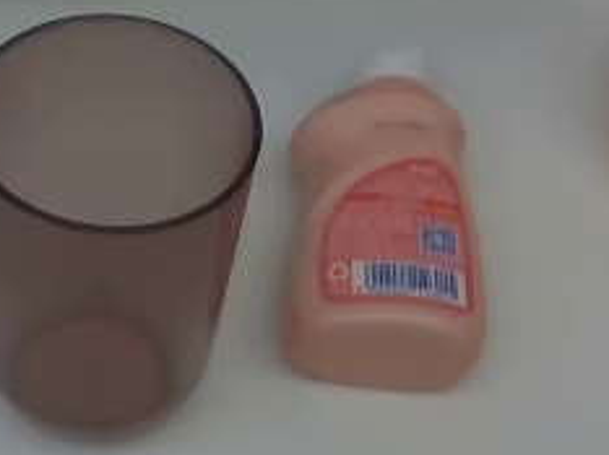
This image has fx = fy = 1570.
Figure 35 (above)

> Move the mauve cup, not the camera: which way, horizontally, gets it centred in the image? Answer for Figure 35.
Right.
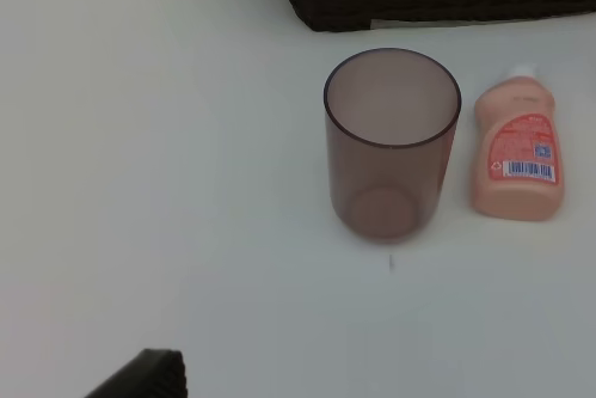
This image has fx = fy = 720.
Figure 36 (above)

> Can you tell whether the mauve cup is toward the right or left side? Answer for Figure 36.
Right.
